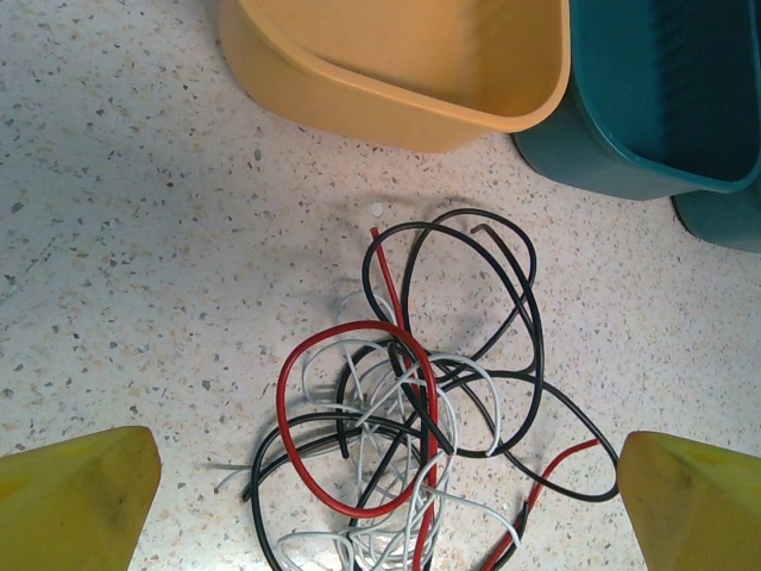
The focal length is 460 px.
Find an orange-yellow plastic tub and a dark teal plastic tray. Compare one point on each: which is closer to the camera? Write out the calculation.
Orange-yellow plastic tub: pixel (426, 76), depth ~ 25.8 cm
Dark teal plastic tray: pixel (656, 119), depth ~ 33.9 cm
Depths: 25.8 < 33.9
Closer to the camera: orange-yellow plastic tub
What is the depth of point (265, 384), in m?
0.20
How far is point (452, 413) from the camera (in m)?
0.23
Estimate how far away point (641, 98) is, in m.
0.34
